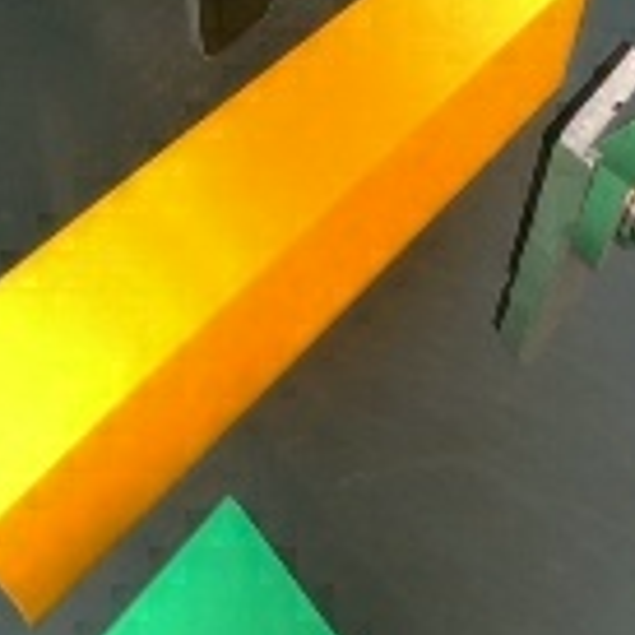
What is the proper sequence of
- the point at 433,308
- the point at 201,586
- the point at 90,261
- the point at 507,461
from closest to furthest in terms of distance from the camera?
the point at 201,586 < the point at 90,261 < the point at 507,461 < the point at 433,308

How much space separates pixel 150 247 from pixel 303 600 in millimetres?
67

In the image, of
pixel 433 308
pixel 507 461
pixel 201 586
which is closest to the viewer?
pixel 201 586

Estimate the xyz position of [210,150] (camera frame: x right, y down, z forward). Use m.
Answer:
(-0.026, -0.030, 0.174)

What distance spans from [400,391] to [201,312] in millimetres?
60

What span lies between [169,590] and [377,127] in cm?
9.5

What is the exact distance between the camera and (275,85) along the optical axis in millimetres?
185

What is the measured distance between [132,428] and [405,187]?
8.6cm

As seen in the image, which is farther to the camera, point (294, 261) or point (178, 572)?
point (294, 261)

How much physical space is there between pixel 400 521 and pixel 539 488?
0.04m

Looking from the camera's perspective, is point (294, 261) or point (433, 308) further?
point (433, 308)

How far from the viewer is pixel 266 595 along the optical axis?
0.13 m

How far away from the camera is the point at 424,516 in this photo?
0.17 metres

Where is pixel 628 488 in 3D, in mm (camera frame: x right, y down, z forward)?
(76, 31, 177)

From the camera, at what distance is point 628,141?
4.12 inches

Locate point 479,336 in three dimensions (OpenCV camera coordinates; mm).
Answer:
(44, 4, 196)

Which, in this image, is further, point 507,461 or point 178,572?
point 507,461

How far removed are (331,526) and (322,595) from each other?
0.01 meters

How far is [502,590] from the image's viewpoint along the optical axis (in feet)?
0.54

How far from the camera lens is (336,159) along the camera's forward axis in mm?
174

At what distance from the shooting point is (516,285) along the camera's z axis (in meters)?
0.13

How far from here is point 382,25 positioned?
0.20 meters

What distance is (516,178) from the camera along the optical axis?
223 mm
